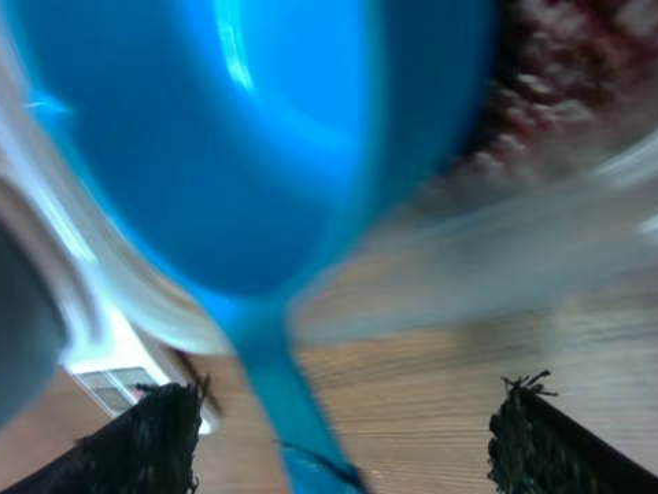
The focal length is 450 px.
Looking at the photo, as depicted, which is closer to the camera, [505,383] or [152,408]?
[152,408]

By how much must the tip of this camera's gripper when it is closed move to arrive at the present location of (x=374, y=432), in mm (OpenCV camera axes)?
(17, 54, 116)

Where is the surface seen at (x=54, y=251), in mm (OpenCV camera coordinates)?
(-153, 3, 256)

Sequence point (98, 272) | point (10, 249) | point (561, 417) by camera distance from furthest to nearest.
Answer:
point (10, 249), point (98, 272), point (561, 417)

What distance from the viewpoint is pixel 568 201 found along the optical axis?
0.115 meters

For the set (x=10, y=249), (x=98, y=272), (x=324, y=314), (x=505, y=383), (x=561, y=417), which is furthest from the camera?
(x=10, y=249)

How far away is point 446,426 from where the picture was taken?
18.1cm

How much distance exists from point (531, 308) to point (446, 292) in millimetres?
28

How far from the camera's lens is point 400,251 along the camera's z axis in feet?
0.509

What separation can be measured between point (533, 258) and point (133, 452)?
11.1cm

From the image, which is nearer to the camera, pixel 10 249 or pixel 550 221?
pixel 550 221

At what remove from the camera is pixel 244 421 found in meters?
0.285

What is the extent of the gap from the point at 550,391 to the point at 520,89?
3.88 inches

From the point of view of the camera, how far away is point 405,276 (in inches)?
6.24

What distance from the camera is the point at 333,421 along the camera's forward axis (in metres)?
0.227

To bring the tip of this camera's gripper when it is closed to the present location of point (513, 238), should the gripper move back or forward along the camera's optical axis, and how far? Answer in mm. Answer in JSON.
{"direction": "forward", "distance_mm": 34}

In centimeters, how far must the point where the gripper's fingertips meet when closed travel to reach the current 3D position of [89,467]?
5.0

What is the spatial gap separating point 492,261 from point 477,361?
42 mm

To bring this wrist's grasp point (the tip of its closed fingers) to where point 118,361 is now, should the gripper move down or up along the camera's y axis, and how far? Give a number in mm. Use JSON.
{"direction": "down", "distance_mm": 41}

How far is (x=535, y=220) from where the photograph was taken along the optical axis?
0.123 meters

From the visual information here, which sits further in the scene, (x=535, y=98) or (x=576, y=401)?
(x=576, y=401)

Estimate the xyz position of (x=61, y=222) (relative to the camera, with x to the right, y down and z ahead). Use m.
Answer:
(-0.071, -0.006, 0.121)

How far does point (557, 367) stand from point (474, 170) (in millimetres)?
70

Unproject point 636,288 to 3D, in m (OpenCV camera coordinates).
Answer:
(0.083, 0.011, 0.115)

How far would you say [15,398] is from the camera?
24.3 cm

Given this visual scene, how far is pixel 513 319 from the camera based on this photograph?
0.141 metres

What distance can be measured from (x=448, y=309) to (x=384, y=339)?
3.5 cm
